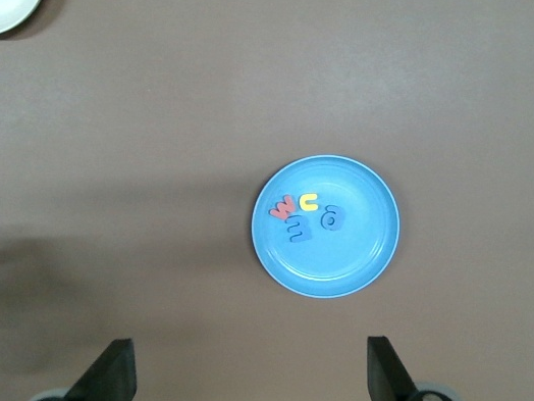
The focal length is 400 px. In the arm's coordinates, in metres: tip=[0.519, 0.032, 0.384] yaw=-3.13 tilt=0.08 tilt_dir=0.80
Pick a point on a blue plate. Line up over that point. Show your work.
Blue plate: at (352, 265)
Going straight down, the gripper lands at: (283, 195)
Error right in the picture ≈ 0.095 m
Error up in the picture ≈ -0.100 m
Picture right, in the arm's axes = (cos(yaw), sin(yaw)) = (cos(-3.13), sin(-3.13)) = (-1.000, -0.012)
Picture up, in the arm's axes = (-sin(yaw), cos(yaw)) = (0.012, -1.000)
Move = error right × picture right + error up × picture up = 0.095 × (-1.000, -0.012) + (-0.100) × (0.012, -1.000) = (-0.096, 0.099) m
Target = tip + move = (0.519, 0.032) + (-0.096, 0.099) = (0.423, 0.131) m
Length of the move = √((-0.096)² + 0.099²) = 0.138 m
Already lined up (within 0.02 m)? 0.138 ≥ 0.02, so no
